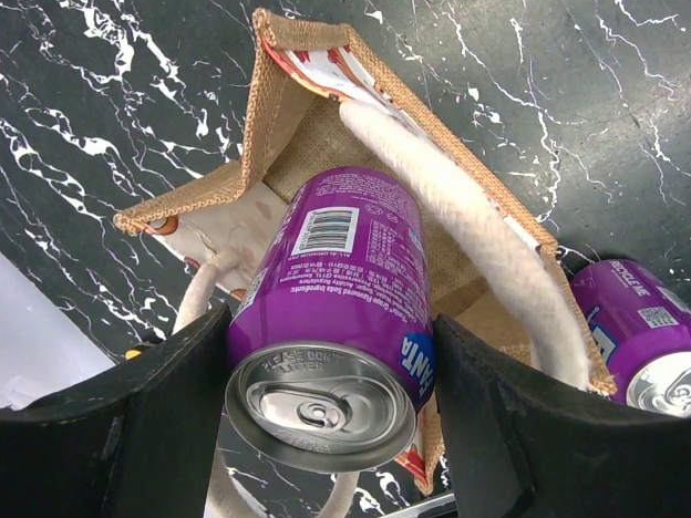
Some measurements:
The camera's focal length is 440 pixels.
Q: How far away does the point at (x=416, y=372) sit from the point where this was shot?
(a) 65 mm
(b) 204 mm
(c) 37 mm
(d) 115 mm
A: d
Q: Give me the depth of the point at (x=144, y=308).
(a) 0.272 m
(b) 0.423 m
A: b
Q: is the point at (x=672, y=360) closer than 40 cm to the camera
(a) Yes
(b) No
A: a
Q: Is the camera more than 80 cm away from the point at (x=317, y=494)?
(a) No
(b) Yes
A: a
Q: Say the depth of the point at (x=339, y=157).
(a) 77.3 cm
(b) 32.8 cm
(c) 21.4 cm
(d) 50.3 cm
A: b
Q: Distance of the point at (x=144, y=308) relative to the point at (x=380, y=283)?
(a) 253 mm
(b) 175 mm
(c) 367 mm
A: c
